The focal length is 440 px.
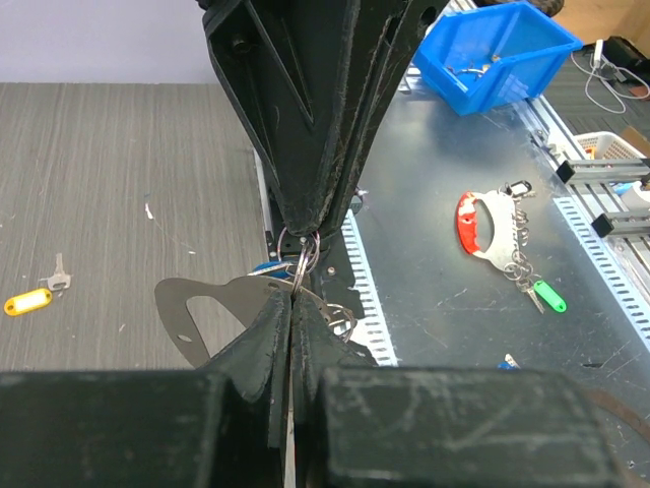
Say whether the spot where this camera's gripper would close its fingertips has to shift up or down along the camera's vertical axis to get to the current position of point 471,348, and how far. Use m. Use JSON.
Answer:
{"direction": "down", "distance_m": 0.106}

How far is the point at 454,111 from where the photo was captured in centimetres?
81.4

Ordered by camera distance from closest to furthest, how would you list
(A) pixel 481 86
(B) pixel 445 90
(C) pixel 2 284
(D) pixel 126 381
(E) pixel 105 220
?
(D) pixel 126 381 → (C) pixel 2 284 → (E) pixel 105 220 → (A) pixel 481 86 → (B) pixel 445 90

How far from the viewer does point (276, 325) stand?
107 millimetres

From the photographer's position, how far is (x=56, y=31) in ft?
2.131

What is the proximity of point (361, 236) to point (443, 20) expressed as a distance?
0.452m

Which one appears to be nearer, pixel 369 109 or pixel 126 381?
pixel 126 381

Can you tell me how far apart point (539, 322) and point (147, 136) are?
2.000ft

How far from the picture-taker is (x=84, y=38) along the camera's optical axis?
26.26 inches

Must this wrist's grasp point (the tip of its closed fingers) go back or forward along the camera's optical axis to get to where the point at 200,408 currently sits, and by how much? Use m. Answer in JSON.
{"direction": "back", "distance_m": 0.115}

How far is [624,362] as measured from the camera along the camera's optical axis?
560 mm

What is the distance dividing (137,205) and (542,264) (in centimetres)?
56.5

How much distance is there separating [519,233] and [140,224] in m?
0.532

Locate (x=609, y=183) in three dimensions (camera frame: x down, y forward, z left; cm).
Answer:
(-10.1, 76.0, -47.4)

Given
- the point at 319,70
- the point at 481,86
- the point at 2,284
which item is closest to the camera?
the point at 319,70

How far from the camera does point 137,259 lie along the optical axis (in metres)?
0.527

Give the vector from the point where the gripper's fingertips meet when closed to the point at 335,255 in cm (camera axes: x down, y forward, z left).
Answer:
(-0.3, 43.2, -2.5)

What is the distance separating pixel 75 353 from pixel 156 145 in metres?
0.330

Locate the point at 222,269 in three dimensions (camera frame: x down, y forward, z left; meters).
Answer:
(0.032, 0.541, 0.128)

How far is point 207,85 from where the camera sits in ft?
2.456

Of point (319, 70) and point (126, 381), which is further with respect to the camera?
point (319, 70)

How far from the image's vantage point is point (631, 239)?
691 mm

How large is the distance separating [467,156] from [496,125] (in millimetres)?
117

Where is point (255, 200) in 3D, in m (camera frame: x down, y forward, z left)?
(-0.061, 0.615, 0.099)

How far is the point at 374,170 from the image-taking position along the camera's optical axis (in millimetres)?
690

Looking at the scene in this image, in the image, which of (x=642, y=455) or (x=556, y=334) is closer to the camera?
(x=642, y=455)

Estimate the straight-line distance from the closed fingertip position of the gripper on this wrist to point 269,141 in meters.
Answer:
0.056
